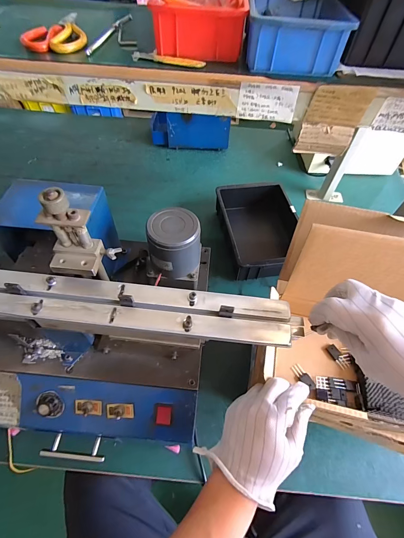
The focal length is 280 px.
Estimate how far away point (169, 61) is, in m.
0.39
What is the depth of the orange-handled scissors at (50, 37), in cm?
44.0
